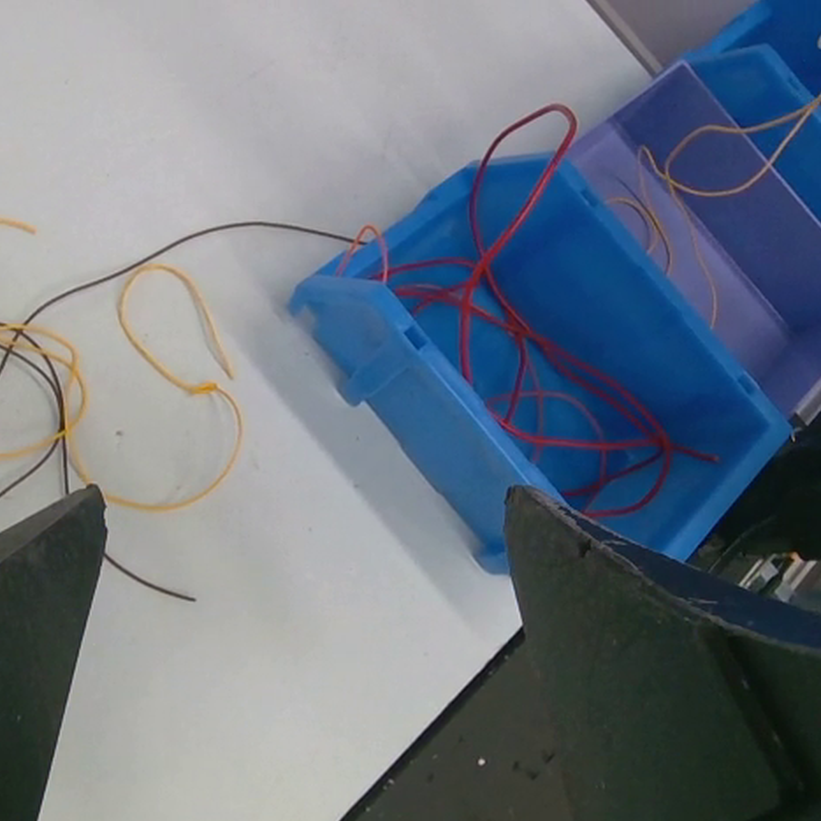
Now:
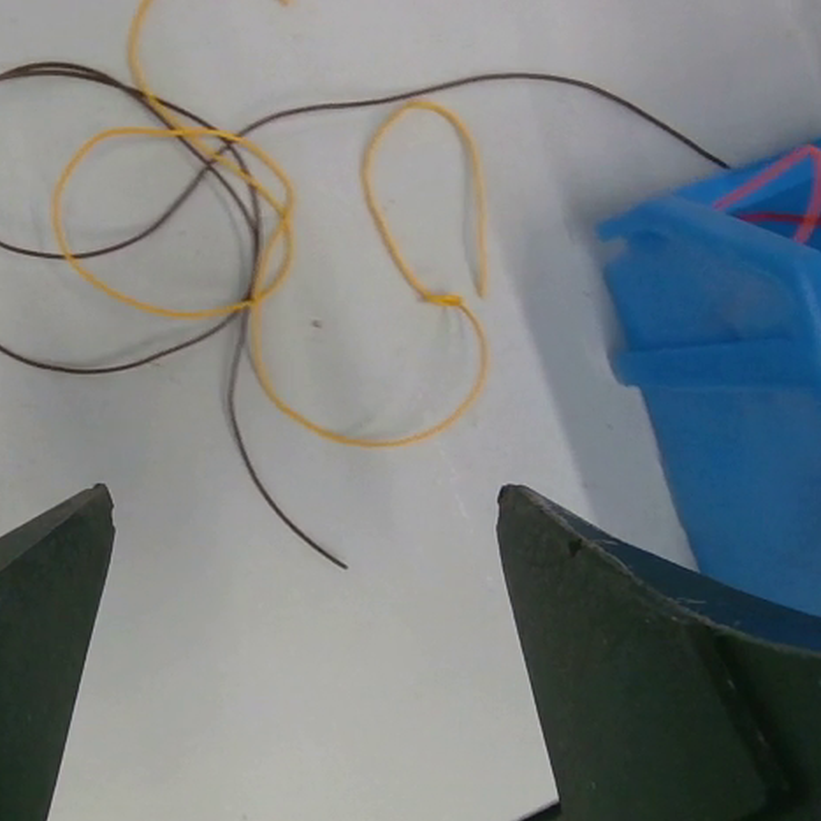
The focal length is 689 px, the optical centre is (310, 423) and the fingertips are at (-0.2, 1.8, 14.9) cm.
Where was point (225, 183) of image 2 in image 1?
[24, 358]
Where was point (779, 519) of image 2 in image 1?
[461, 455]
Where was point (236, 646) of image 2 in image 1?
[130, 689]
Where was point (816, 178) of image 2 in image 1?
[381, 243]
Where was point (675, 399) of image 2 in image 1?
[380, 400]
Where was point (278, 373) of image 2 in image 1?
[100, 475]
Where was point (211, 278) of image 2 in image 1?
[33, 424]
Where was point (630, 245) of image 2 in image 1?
[313, 313]
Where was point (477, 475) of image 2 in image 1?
[273, 502]
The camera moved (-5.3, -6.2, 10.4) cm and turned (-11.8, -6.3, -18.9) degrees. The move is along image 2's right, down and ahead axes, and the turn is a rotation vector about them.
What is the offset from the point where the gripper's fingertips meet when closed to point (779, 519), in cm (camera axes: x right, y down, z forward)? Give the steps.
Match in image 1: (461, 455)
Lens distortion: small
Corrected for the turn = (461, 455) rotated by (11.8, 6.3, 18.9) degrees = (547, 375)
Shift in x = 547 - 779 = -232 px
Pixels from centre = 547 - 310 = 237 px
Depth = (focal length * move right - pixels from centre * move ahead) / shift = (689 * (-5.3) - 237 * 10.4) / (-232) = (-3651.7 - 2464.8) / (-232) = -6116.5 / (-232) = 26.4 cm
Right of the camera: about 18.3 cm
Down from the camera: about 3.7 cm
From the fingertips = (right, down, depth) - fingertips = (18.3, 3.7, 26.4) - (-0.2, 1.8, 14.9) = (18.5, 1.9, 11.5) cm
Between the fingers? no
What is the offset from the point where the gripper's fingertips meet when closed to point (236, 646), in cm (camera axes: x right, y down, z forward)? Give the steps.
Match in image 1: (130, 689)
Lens distortion: small
Corrected for the turn = (130, 689) rotated by (11.8, 6.3, 18.9) degrees = (166, 479)
Shift in y = 479 - 646 = -167 px
Pixels from centre = 479 - 423 = 56 px
Depth = (focal length * move down - pixels from centre * move ahead) / shift = (689 * (-6.2) - 56 * 10.4) / (-167) = (-4271.8 - 582.4) / (-167) = -4854.2 / (-167) = 29.1 cm
Right of the camera = (x - centre x) * depth / focal length = (236 - 310) * 29.1 / 689 = -3.1 cm
Down from the camera = (y - centre y) * depth / focal length = (646 - 423) * 29.1 / 689 = 9.4 cm
From the fingertips = (right, down, depth) - fingertips = (-3.1, 9.4, 29.1) - (-0.2, 1.8, 14.9) = (-2.9, 7.6, 14.2) cm
Between the fingers? no
